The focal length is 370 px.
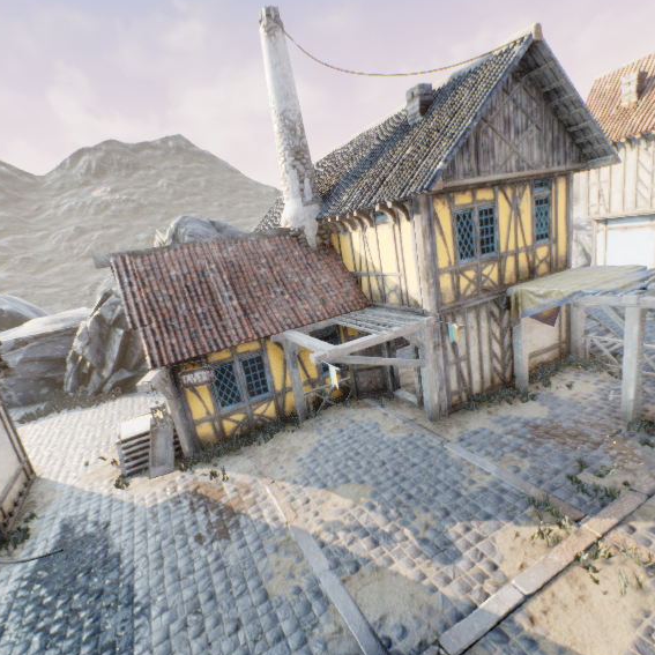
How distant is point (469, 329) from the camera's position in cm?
1017

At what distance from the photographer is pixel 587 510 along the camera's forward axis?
21.1ft

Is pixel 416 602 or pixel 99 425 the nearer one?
pixel 416 602

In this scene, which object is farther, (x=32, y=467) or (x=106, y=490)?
(x=32, y=467)

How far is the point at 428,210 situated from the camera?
890 centimetres

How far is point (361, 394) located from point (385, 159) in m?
7.11

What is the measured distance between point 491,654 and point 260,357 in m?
8.03

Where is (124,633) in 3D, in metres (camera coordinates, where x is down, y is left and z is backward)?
(4.75, 3.15, -5.57)

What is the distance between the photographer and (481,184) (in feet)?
31.2

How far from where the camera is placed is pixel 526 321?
10544mm

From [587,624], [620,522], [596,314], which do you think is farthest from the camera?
[596,314]

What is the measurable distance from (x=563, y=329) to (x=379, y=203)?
7.68m

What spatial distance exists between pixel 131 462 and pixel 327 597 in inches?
279

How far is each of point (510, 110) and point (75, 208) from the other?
91.9 meters

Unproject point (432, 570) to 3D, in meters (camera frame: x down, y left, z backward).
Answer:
(3.85, -1.66, -5.79)

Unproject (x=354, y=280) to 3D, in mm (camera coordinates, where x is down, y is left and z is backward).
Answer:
(-1540, -861, -12157)

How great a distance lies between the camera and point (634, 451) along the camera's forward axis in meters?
7.68

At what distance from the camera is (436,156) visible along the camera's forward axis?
8.21 m

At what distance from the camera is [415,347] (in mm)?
10324

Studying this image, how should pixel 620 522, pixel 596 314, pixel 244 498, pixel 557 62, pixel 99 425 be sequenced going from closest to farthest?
pixel 620 522 < pixel 244 498 < pixel 557 62 < pixel 99 425 < pixel 596 314

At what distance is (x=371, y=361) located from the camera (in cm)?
884

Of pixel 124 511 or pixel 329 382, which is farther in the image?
pixel 329 382

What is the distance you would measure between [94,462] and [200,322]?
5.58m
